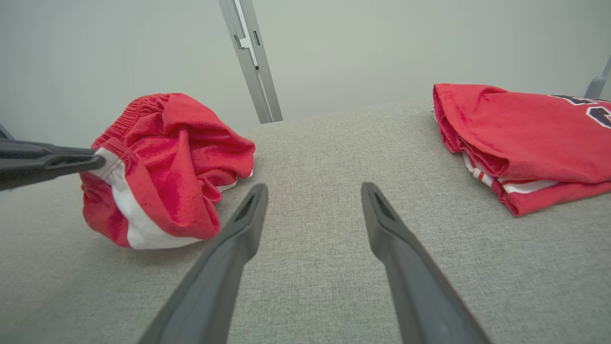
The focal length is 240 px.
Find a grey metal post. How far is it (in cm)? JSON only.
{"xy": [247, 59], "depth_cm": 66.3}
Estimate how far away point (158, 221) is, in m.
0.179
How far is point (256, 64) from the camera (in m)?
0.672
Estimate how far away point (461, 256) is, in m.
0.171
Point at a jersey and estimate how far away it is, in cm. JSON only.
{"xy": [525, 139], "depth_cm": 22.5}
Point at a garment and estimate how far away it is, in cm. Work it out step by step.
Position in the image: (167, 167)
Edge pixels: (121, 246), (203, 105)
Size in pixels = sqrt((203 - 121)^2 + (246 - 105)^2) = 163 px
Real size: about 15.7 cm
Distance from the camera = focal length * real size / size in pixels = 240 * 15.7 / 163 = 23.1 cm
